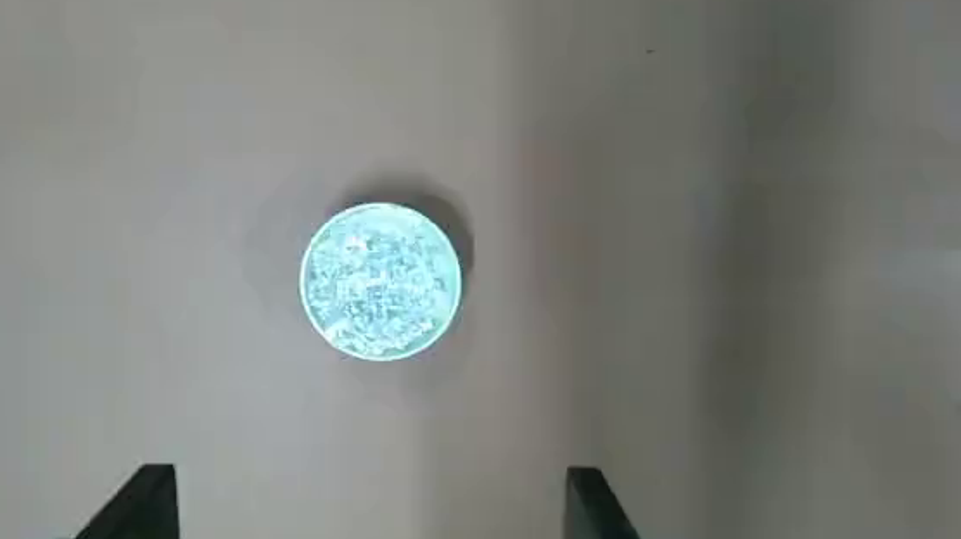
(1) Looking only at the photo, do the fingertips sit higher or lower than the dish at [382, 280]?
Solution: lower
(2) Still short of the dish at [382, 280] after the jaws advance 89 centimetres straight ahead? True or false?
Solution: false
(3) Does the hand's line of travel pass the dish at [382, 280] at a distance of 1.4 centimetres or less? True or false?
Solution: false
